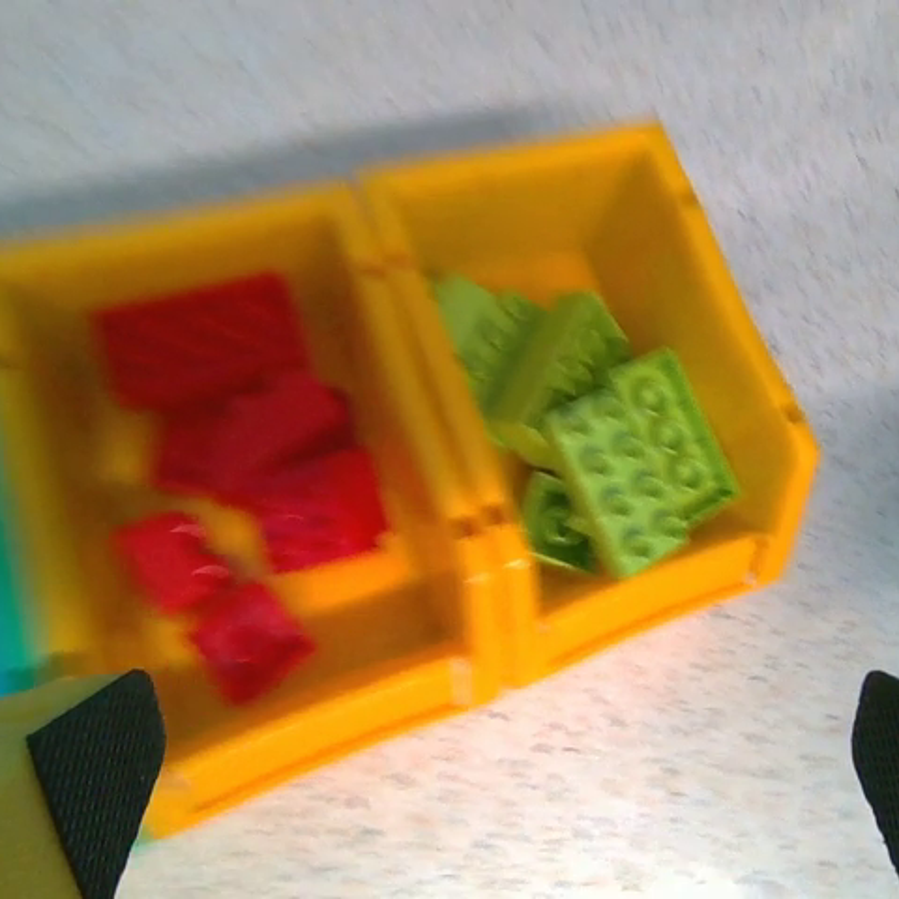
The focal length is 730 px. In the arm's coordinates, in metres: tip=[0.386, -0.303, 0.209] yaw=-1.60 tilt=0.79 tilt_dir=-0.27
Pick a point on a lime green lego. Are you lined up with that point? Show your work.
Lime green lego: at (579, 341)
Where the gripper would land if lowered straight down: (398, 686)
Offset right in the picture: about 0.062 m
Offset up in the picture: about 0.126 m
Picture right, in the arm's axes = (cos(yaw), sin(yaw)) = (cos(-1.60), sin(-1.60)) = (-0.029, -1.000)
Picture up, in the arm's axes = (-sin(yaw), cos(yaw)) = (1.000, -0.029)
Move = offset right * picture right + offset up * picture up = 0.062 * (-0.029, -1.000) + 0.126 * (1.000, -0.029) = (0.124, -0.066) m
New position = tip + move = (0.386, -0.303) + (0.124, -0.066) = (0.510, -0.369) m
Length of the move = sqrt(0.124^2 + (-0.066)^2) = 0.140 m
Lined up (within 0.02 m)? 0.140 >= 0.02, so no
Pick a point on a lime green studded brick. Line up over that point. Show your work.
Lime green studded brick: at (650, 384)
Where the gripper would land if lowered straight down: (398, 686)
Offset right in the picture: about 0.090 m
Offset up in the picture: about 0.111 m
Picture right, in the arm's axes = (cos(yaw), sin(yaw)) = (cos(-1.60), sin(-1.60)) = (-0.029, -1.000)
Picture up, in the arm's axes = (-sin(yaw), cos(yaw)) = (1.000, -0.029)
Move = offset right * picture right + offset up * picture up = 0.090 * (-0.029, -1.000) + 0.111 * (1.000, -0.029) = (0.108, -0.093) m
New position = tip + move = (0.386, -0.303) + (0.108, -0.093) = (0.494, -0.396) m
Length of the move = sqrt(0.108^2 + (-0.093)^2) = 0.143 m
Lined up before moving (within 0.02 m)? 0.143 >= 0.02, so no
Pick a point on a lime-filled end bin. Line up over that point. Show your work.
Lime-filled end bin: at (596, 210)
Where the gripper would land if lowered straight down: (398, 686)
Offset right in the picture: about 0.073 m
Offset up in the picture: about 0.189 m
Picture right, in the arm's axes = (cos(yaw), sin(yaw)) = (cos(-1.60), sin(-1.60)) = (-0.029, -1.000)
Picture up, in the arm's axes = (-sin(yaw), cos(yaw)) = (1.000, -0.029)
Move = offset right * picture right + offset up * picture up = 0.073 * (-0.029, -1.000) + 0.189 * (1.000, -0.029) = (0.187, -0.078) m
New position = tip + move = (0.386, -0.303) + (0.187, -0.078) = (0.573, -0.381) m
Length of the move = sqrt(0.187^2 + (-0.078)^2) = 0.203 m
Lined up before moving (within 0.02 m)? 0.203 >= 0.02, so no
